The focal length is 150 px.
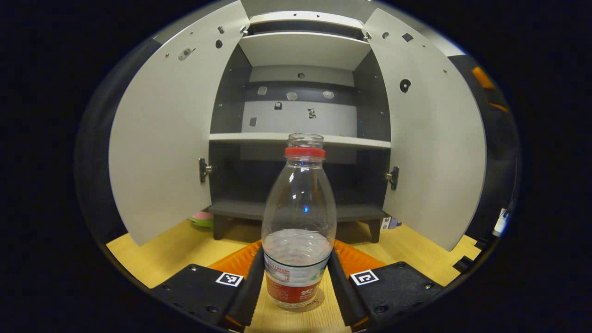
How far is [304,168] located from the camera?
0.099m

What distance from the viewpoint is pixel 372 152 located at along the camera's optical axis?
430 mm

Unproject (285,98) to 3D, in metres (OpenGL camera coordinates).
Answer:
(-0.042, 0.342, -0.571)

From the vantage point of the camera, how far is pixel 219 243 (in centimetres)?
32.7

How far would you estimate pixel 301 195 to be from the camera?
0.094m

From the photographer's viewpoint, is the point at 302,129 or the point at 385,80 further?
the point at 302,129

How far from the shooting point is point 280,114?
0.587 meters

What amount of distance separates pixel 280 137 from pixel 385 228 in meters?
0.481

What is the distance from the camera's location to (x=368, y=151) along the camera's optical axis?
45.7cm

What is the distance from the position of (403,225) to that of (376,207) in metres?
0.233

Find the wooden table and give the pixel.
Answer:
[157,254]

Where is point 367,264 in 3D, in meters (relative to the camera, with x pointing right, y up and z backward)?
(0.055, -0.083, -0.079)

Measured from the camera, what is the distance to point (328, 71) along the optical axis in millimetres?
540

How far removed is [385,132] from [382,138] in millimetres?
29

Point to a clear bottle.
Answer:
[298,222]

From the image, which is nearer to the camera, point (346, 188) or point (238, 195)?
point (238, 195)

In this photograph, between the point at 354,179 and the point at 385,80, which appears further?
the point at 354,179

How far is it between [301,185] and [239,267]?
8.7 centimetres

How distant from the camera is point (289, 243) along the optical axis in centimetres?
8.9

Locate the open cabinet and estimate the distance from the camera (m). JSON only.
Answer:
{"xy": [265, 138], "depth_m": 0.319}
